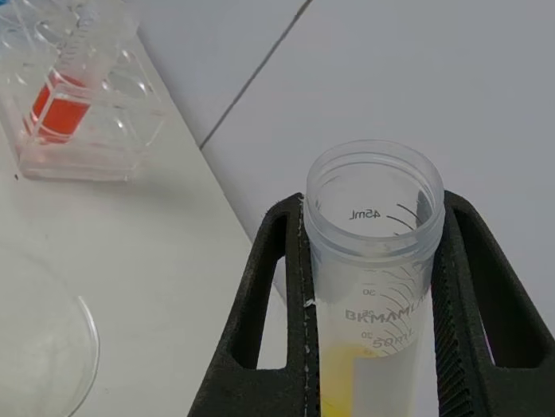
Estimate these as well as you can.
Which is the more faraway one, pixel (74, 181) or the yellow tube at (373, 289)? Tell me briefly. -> Pixel (74, 181), by depth.
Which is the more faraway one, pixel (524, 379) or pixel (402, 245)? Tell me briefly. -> Pixel (402, 245), by depth.
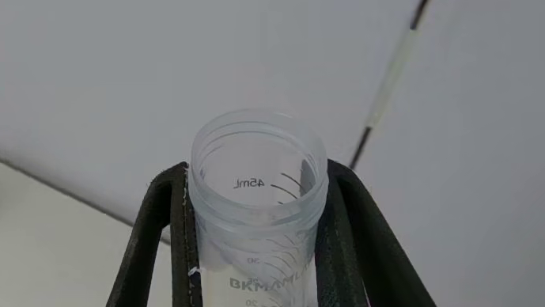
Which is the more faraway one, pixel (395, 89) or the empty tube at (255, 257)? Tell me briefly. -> Pixel (395, 89), by depth.
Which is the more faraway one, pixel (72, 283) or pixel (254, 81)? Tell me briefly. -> Pixel (72, 283), by depth.
